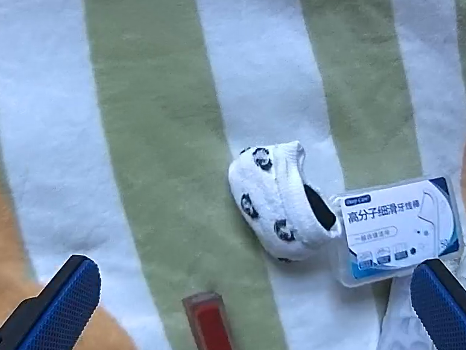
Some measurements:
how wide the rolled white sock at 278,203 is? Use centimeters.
about 4.4 cm
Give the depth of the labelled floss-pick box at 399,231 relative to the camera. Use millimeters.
about 222 mm
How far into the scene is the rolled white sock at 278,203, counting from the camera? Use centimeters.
about 21.1 cm
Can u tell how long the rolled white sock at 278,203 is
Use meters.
about 0.073 m
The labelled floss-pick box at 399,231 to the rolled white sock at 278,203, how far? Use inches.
about 3.2 in
